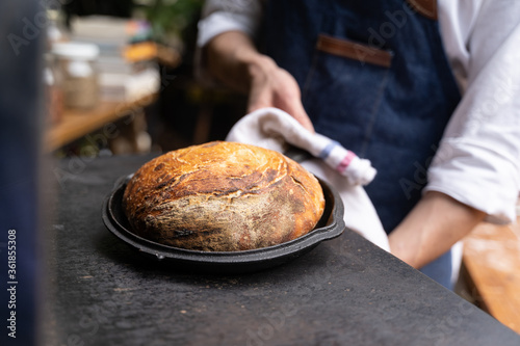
### Quick question, how long is the jar lid at (76, 50)?
around 11.1 cm

### Quick question, how long is the round loaf of bread at (223, 197)?
around 21.0 cm

### Quick question, how long is the glass jar at (78, 74)?
around 16.4 cm

### Of the two, the round loaf of bread at (223, 197) and the jar lid at (76, 50), which is closest to the camera?
the round loaf of bread

### which one is more distant the cast iron skillet at (225, 258) or the glass jar at (78, 74)
the glass jar

